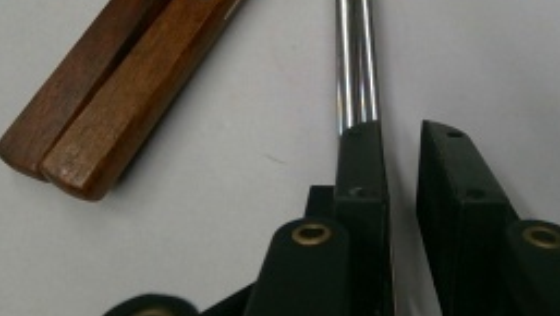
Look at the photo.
In this picture, how far from the camera is the long metal chopstick seen at x=354, y=3, in m? Answer in JSON. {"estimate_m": 0.129}
For point x=517, y=55 and point x=364, y=249, which is farther from the camera? Answer in JSON. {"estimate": "point x=517, y=55"}
I'd like to know which is nearer the camera: point x=482, y=304 or point x=27, y=299. Answer in JSON. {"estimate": "point x=482, y=304"}
Kindly provide the distance between the long metal chopstick seen at x=354, y=3 and point x=208, y=173. (in m) Answer in JSON. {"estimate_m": 0.061}
What's the distance to point x=445, y=201 from the camera position, in m? Answer in JSON. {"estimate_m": 0.076}
What's the distance to point x=216, y=22 from the camera position, in m? Answer in JSON. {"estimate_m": 0.130}
distance camera point x=208, y=173
(in m) Answer in JSON. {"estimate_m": 0.128}
Work out how far point x=216, y=22 is from point x=517, y=55. (in m) Answer in JSON. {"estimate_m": 0.082}
